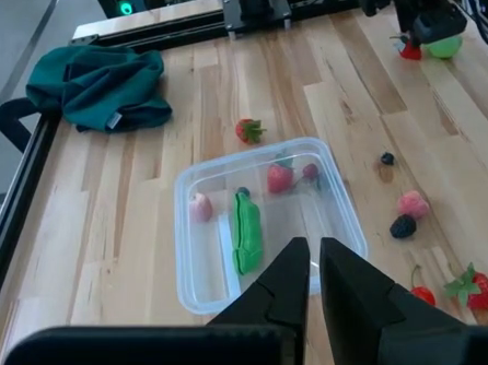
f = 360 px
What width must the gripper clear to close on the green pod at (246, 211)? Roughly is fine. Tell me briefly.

The green pod at (246, 211): about 31 mm.

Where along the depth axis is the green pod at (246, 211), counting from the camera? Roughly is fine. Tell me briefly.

The depth is 407 mm.

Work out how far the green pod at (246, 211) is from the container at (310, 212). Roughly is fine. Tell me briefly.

Approximately 76 mm.

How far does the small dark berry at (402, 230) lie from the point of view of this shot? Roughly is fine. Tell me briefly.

Around 376 mm.

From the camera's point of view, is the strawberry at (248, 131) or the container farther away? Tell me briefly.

It would be the strawberry.

